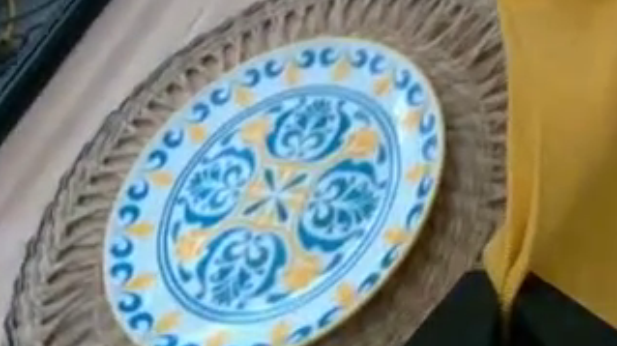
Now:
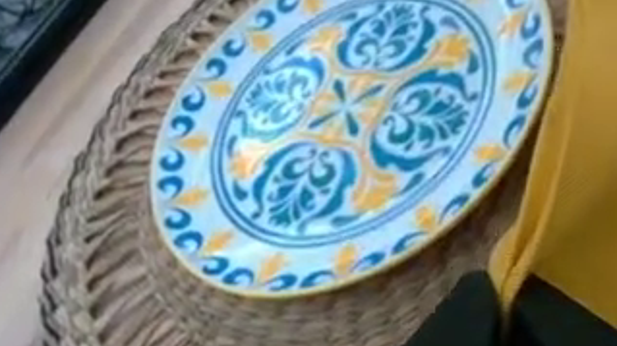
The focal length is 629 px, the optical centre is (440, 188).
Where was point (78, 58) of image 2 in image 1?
[22, 143]
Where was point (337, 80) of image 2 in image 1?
[267, 169]
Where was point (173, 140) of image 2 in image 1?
[122, 228]
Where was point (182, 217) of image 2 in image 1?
[134, 300]
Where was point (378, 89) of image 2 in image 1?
[302, 178]
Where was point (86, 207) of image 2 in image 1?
[40, 291]
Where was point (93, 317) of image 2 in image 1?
out of view
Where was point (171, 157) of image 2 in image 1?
[120, 244]
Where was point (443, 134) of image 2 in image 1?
[358, 218]
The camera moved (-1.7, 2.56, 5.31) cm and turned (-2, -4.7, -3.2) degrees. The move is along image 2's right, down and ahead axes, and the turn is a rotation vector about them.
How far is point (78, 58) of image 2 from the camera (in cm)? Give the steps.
Same point in image 1: (22, 143)
Lens distortion: small
With the camera's turn undone = (22, 143) rotated by (2, 4.7, 3.2) degrees = (95, 103)
Shift in y = 103 − 58 = 45 px
Pixels from centre = 103 − 188 = -85 px
Depth = (focal length × move down − pixels from centre × move ahead) ÷ shift = (629 × 2.56 − (-85) × 5.31) ÷ 45 = (1610.24 − (-451.35)) ÷ 45 = 2061.59 ÷ 45 = 45.8 cm
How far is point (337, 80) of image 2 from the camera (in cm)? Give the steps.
Same point in image 1: (267, 169)
Lens distortion: small
With the camera's turn undone = (267, 169) rotated by (2, 4.7, 3.2) degrees = (323, 140)
Shift in y = 140 − 80 = 60 px
Pixels from centre = 140 − 188 = -48 px
Depth = (focal length × move down − pixels from centre × move ahead) ÷ shift = (629 × 2.56 − (-48) × 5.31) ÷ 60 = (1610.24 − (-254.88)) ÷ 60 = 1865.12 ÷ 60 = 31.1 cm
